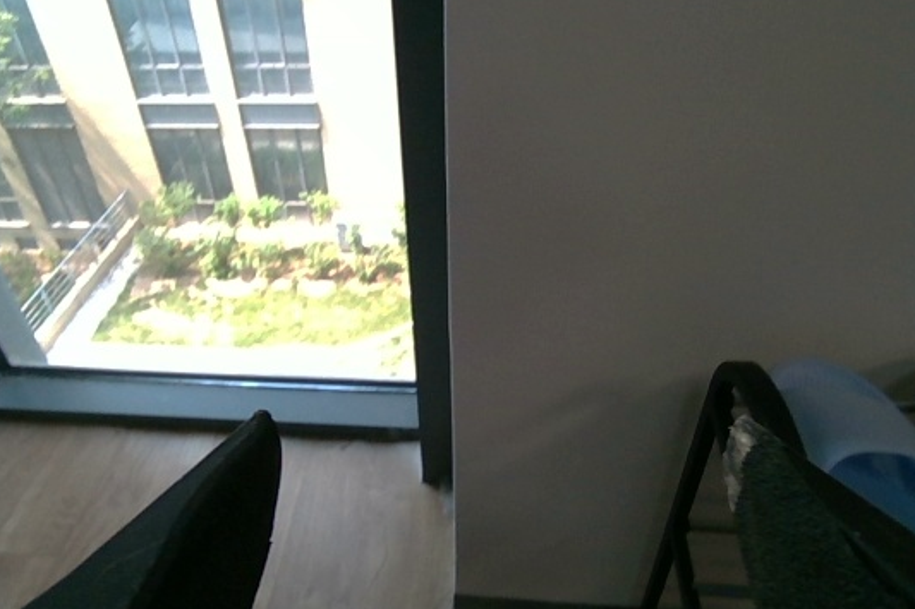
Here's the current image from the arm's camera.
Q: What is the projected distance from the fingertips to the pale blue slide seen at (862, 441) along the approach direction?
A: roughly 23.2 centimeters
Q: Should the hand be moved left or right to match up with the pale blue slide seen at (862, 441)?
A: right
